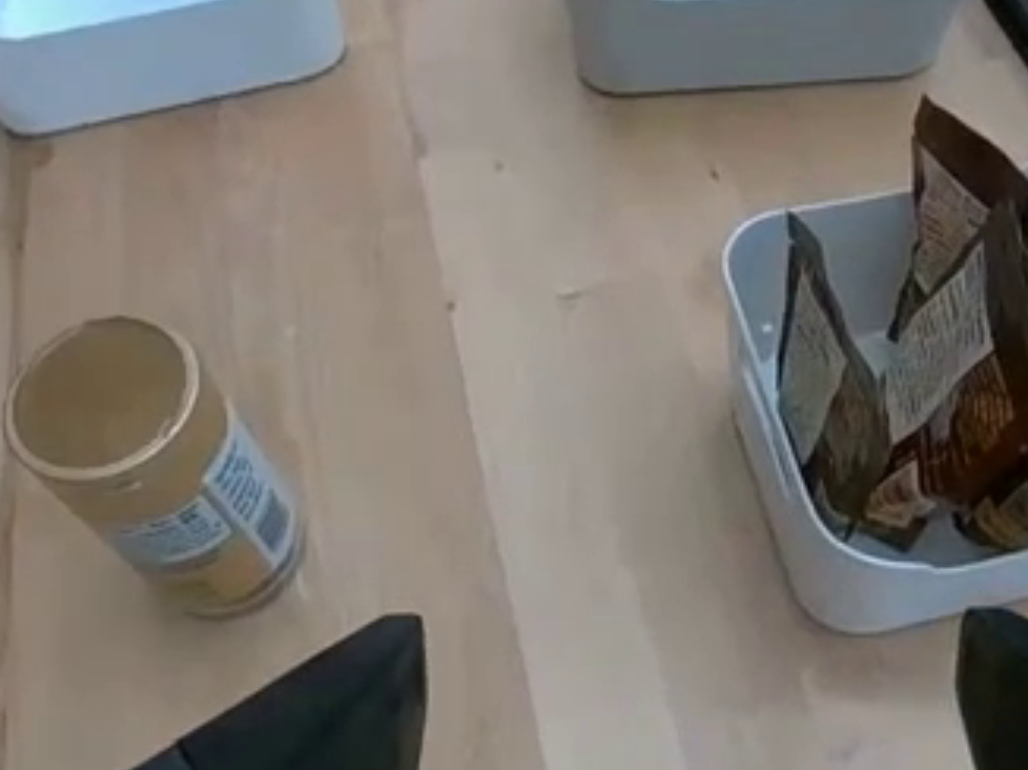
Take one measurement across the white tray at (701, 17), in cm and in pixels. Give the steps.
Real size ≈ 17.8 cm
Edges: (569, 1), (957, 1)
Size in the image = 957 - 569 = 388 px
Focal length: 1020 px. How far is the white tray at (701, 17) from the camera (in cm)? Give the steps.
Depth = focal length * real size / size in the image = 1020 * 17.8 / 388 = 46.8 cm
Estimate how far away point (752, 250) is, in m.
0.359
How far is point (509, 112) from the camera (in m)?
0.501
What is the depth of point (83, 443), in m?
0.294
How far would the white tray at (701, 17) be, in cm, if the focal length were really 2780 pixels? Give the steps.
Depth = focal length * real size / size in the image = 2780 * 17.8 / 388 = 127.5 cm
